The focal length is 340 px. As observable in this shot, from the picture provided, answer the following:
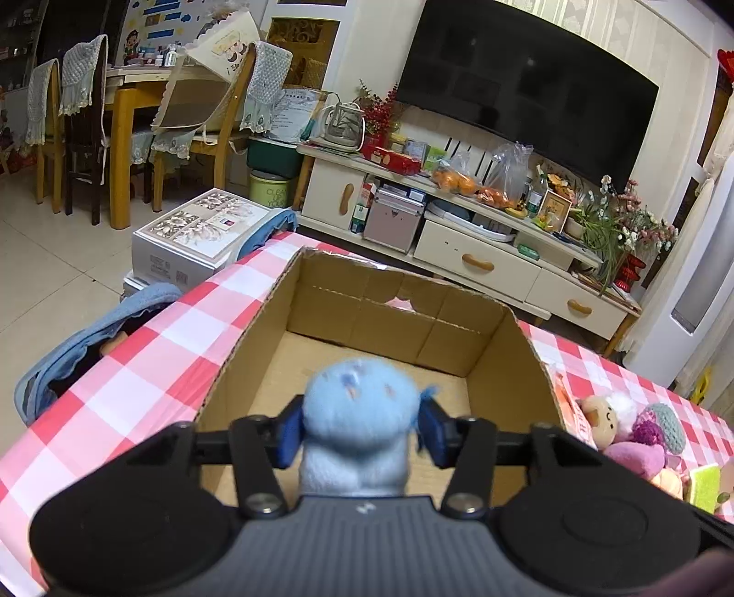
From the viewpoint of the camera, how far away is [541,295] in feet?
4.254

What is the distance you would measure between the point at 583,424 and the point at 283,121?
1.636 m

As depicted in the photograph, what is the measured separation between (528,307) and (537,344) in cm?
97.6

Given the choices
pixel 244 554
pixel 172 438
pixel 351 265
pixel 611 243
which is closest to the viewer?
pixel 244 554

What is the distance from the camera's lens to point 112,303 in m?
0.864

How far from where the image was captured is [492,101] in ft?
3.813

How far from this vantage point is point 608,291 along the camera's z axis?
1221 mm

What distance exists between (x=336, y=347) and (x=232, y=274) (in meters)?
0.167

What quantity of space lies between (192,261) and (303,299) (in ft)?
0.702

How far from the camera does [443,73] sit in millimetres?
1154

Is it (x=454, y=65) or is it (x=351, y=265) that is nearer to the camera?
(x=351, y=265)

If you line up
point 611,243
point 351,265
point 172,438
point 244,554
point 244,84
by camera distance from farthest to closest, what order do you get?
point 611,243
point 244,84
point 351,265
point 172,438
point 244,554

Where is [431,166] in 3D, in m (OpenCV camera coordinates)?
(0.270, -0.634, 1.273)

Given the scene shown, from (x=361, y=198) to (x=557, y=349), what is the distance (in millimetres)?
1062

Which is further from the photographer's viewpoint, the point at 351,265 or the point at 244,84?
the point at 244,84

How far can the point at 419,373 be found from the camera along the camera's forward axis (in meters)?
0.336

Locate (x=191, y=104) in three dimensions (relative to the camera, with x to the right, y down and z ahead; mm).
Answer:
(-715, -900, 1072)

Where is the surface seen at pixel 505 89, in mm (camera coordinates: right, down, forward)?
(597, -987, 1115)

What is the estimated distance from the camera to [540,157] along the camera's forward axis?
4.122 ft

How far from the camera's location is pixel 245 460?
0.244 ft

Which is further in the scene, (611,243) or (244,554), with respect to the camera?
(611,243)

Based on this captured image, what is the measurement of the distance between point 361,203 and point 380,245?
189mm

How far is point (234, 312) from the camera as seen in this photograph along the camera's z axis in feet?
1.127
